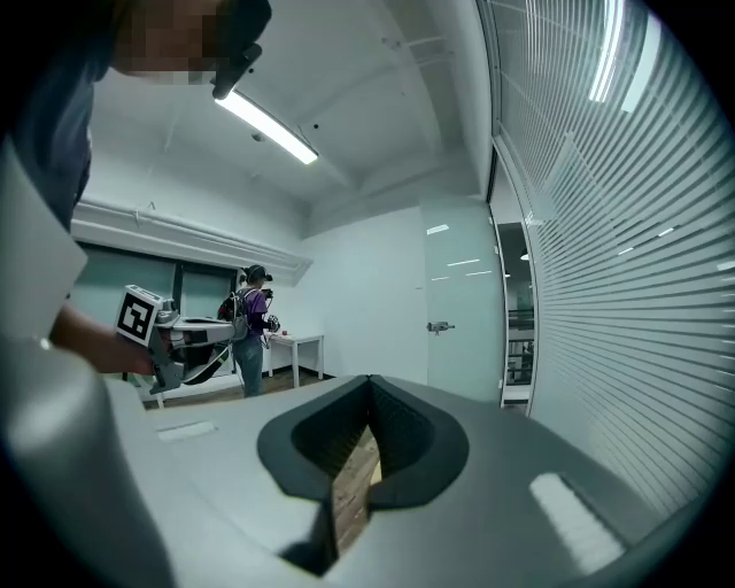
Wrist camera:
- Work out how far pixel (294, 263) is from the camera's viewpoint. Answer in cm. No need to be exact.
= 308
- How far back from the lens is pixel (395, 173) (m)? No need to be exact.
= 2.38
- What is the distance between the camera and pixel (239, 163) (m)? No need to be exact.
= 1.95
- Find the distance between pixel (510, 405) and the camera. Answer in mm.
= 1495
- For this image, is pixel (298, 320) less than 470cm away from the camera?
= yes
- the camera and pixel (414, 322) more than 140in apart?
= no
